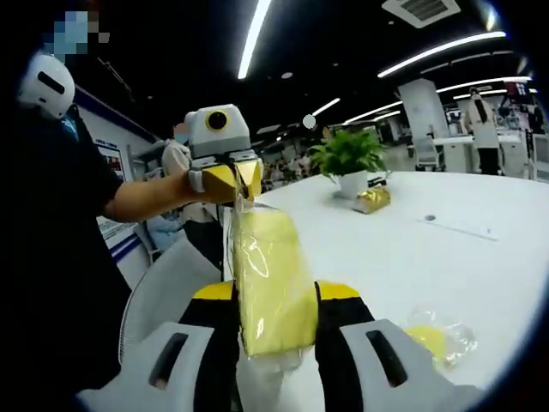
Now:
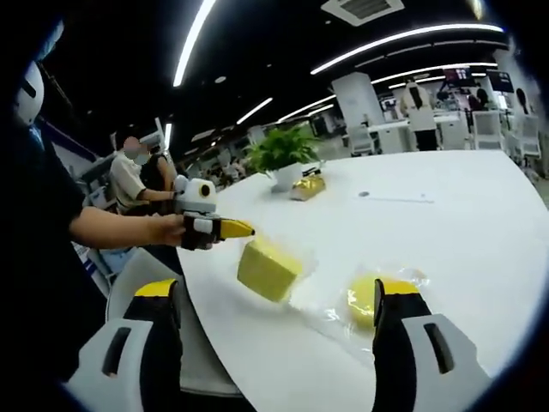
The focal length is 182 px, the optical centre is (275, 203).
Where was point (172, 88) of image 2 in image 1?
[237, 81]
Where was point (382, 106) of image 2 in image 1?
[447, 118]
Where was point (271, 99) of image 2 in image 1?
[338, 99]
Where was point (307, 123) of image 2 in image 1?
[373, 128]
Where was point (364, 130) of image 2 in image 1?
[429, 141]
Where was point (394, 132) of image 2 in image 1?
[459, 148]
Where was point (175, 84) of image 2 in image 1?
[240, 77]
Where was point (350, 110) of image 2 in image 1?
[416, 118]
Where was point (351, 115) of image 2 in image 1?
[417, 124]
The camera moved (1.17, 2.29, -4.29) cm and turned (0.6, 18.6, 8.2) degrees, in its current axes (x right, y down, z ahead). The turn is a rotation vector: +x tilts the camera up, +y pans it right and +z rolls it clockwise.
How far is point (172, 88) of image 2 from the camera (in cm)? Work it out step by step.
Match in image 1: (237, 81)
Lens distortion: too large to triangulate
Depth ≈ 257.6 cm
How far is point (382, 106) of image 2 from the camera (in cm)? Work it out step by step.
Match in image 1: (447, 118)
Lens distortion: too large to triangulate
Depth ≈ 437.1 cm
